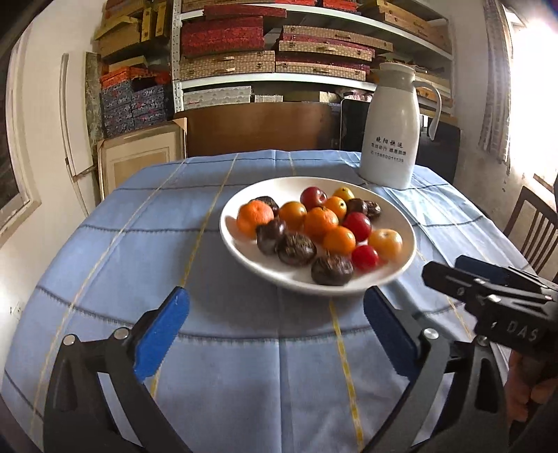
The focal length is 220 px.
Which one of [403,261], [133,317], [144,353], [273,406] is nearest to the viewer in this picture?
[144,353]

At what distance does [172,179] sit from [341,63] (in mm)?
1157

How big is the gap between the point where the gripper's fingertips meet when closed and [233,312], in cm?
8.7

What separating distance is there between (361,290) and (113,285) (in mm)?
280

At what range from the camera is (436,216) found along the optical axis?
34.2 cm

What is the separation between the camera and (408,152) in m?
0.386

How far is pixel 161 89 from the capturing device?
0.958m

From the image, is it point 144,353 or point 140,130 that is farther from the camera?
point 140,130

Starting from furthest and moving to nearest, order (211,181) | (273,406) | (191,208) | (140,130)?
(140,130)
(211,181)
(191,208)
(273,406)

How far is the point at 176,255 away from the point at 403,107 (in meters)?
0.510

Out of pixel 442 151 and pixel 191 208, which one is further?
pixel 442 151

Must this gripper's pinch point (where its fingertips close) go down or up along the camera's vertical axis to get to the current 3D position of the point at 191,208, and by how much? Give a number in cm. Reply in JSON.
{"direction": "up", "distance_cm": 7.2}

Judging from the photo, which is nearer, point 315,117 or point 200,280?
point 200,280

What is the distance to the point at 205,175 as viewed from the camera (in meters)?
0.485

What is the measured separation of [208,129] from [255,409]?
1228 millimetres

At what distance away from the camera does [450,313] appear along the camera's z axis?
171mm

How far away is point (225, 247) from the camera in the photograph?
0.892 ft

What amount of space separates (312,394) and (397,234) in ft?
0.632

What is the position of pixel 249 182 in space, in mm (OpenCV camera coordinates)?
(-56, -101, 449)

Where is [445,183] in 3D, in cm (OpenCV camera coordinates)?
(47.2, -12.9, 45.0)

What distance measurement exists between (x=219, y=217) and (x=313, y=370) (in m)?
0.259

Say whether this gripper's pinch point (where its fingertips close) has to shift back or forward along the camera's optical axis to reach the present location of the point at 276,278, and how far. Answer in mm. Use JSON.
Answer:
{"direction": "forward", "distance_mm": 49}

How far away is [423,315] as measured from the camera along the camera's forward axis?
6.87 inches

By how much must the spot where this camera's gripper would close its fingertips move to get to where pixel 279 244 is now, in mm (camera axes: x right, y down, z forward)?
(4, -19, 98)

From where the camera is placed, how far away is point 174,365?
0.142m

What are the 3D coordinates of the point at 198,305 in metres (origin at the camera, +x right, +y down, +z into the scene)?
(-0.078, 0.077, 0.197)

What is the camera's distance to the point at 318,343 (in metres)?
0.165
